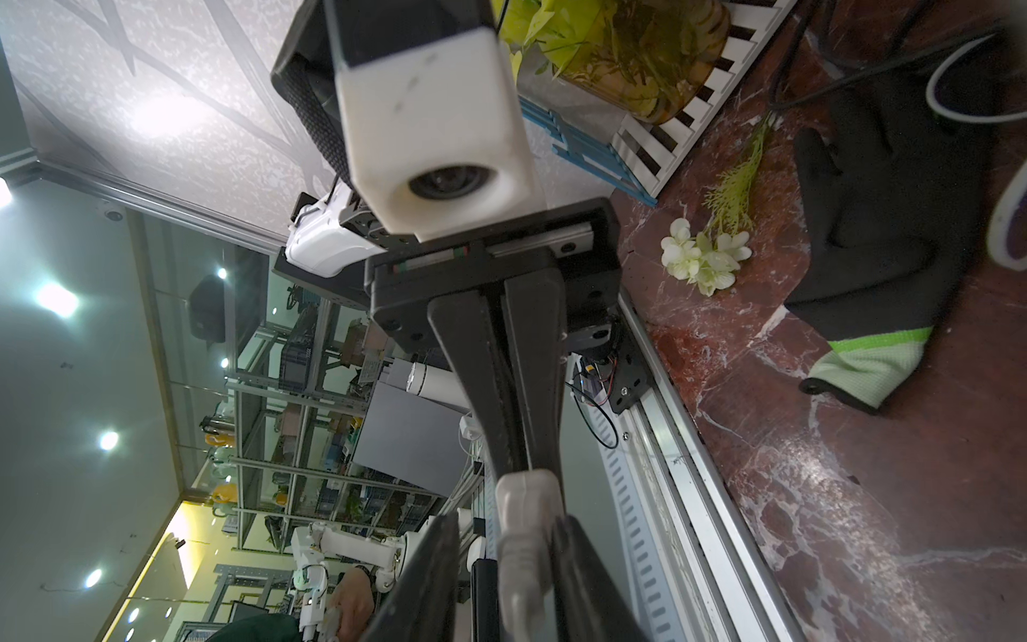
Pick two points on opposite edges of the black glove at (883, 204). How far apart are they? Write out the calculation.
Physical size: about 22.9 cm
Endpoints: (858, 408), (900, 76)
Size in pixels = sqrt((900 - 858)^2 + (408 - 76)^2) = 335 px
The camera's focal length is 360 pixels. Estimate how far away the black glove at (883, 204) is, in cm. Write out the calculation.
Depth = focal length * physical size / size in pixels = 360 * 22.9 / 335 = 24.6 cm
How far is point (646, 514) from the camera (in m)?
0.379
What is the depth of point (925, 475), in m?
0.210
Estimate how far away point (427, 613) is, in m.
0.064
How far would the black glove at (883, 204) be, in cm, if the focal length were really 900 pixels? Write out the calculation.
Depth = focal length * physical size / size in pixels = 900 * 22.9 / 335 = 61.5 cm
